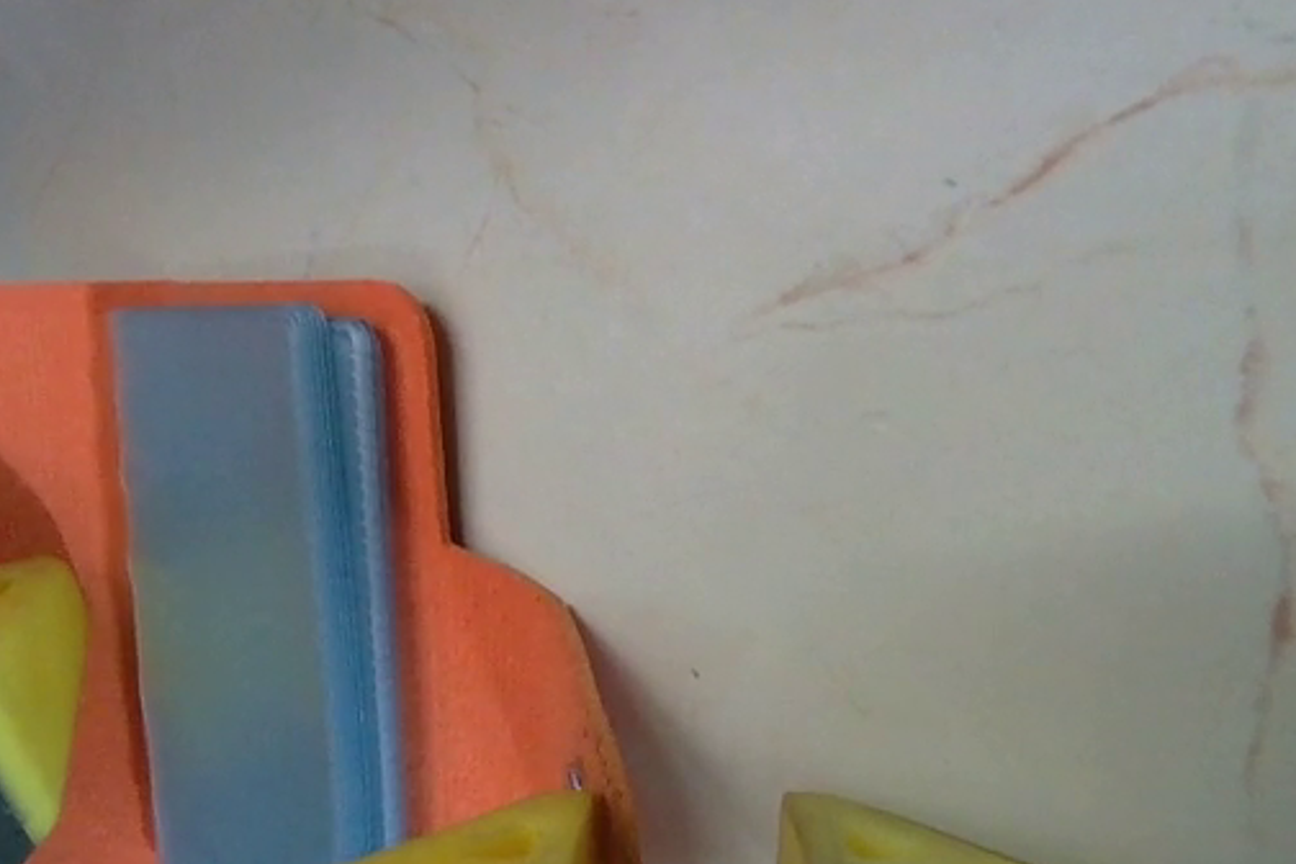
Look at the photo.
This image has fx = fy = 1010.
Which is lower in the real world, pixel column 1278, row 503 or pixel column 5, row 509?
pixel column 1278, row 503

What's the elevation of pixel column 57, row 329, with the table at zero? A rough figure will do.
18 millimeters

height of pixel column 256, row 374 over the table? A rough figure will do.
16 millimeters

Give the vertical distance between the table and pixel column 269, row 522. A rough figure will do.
15 millimeters

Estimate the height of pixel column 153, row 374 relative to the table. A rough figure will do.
18 millimeters

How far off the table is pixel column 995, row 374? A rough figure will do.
0 millimeters

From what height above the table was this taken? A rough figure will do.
72 millimeters

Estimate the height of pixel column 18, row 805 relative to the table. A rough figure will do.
34 millimeters

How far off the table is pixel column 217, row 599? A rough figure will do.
17 millimeters

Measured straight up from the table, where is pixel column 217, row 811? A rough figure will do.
17 millimeters

